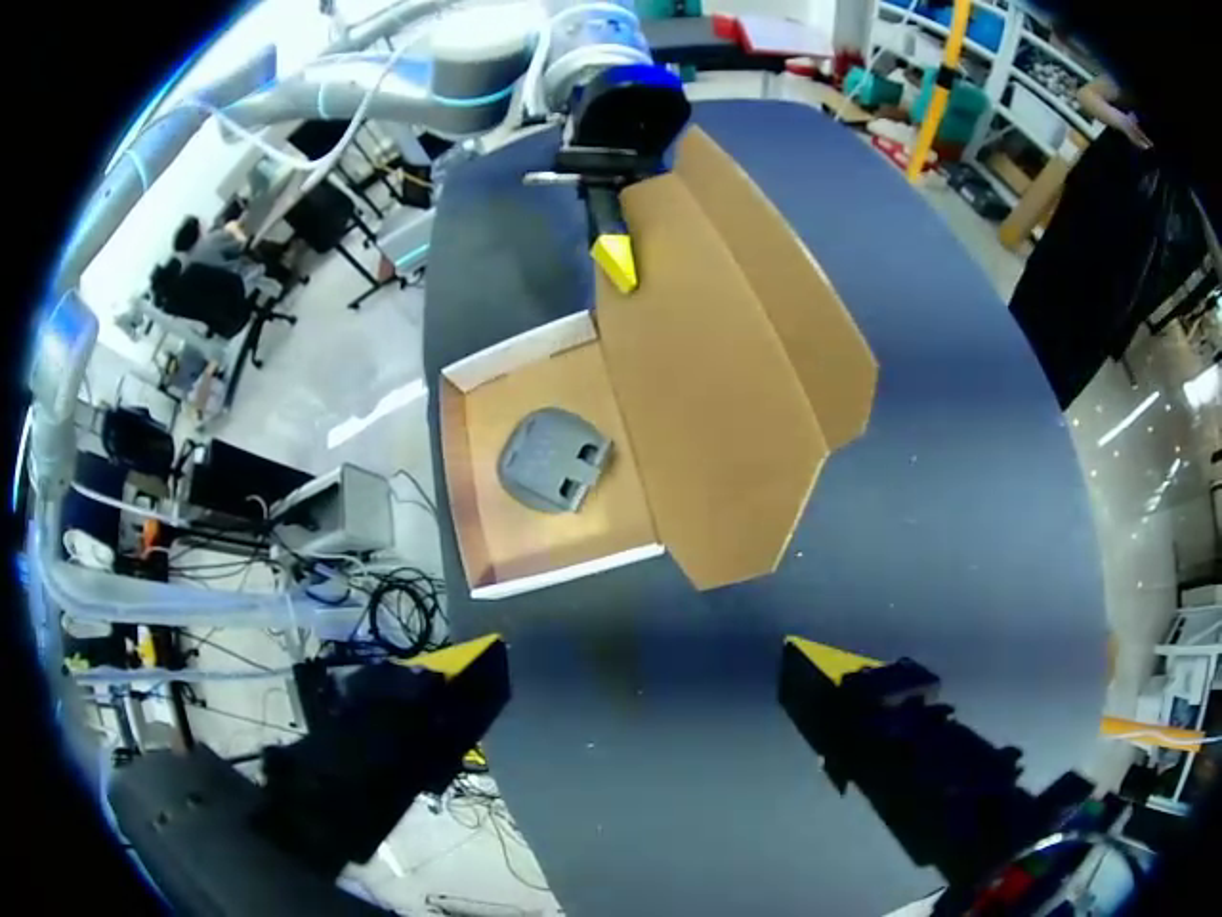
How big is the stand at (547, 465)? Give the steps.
True span ≈ 8.5 cm
Endpoints: (522, 504), (580, 416)
Apparent span = sqrt((580 - 522)^2 + (504 - 416)^2) = 105 px
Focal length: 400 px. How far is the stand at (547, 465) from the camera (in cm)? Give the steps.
Depth = focal length * true span / apparent span = 400 * 8.5 / 105 = 32.4 cm
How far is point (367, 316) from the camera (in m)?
1.464
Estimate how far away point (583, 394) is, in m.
0.332
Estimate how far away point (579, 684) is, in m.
0.282
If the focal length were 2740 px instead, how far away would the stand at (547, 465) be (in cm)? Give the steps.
Depth = focal length * true span / apparent span = 2740 * 8.5 / 105 = 221.8 cm
